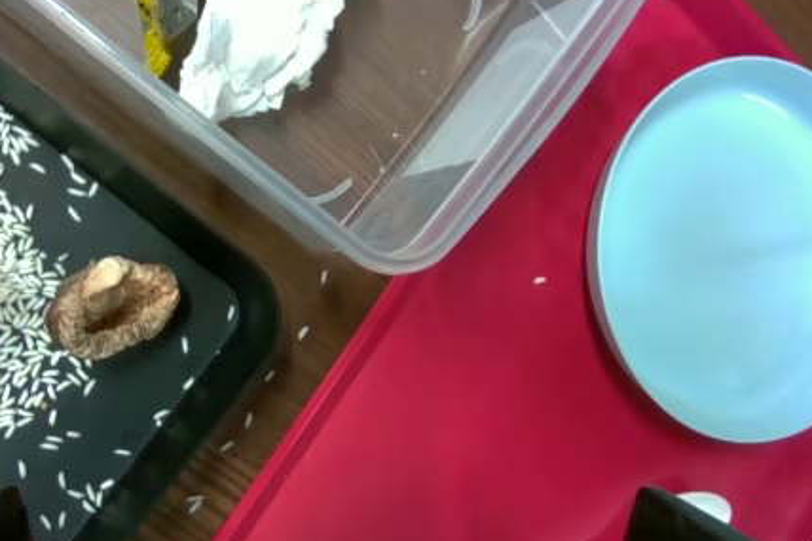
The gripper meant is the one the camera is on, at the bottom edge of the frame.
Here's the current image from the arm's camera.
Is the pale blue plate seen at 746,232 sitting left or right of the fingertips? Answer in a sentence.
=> To center on the pale blue plate seen at 746,232, the arm must translate right.
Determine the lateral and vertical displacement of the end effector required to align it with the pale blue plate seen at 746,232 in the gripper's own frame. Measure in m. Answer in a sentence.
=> The gripper should go 0.213 metres to the right and 0.034 metres down.
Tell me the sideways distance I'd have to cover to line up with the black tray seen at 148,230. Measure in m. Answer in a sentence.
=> To line the gripper up with the black tray seen at 148,230, it needs to move 0.072 metres to the left.
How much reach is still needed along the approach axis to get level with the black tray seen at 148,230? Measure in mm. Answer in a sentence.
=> Looking down the gripper's axis, the fingertips are behind the black tray seen at 148,230 by 159 millimetres.
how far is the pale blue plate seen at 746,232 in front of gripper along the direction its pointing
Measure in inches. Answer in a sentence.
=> Along where the gripper points, the separation between its tips and the pale blue plate seen at 746,232 is 9.0 inches.
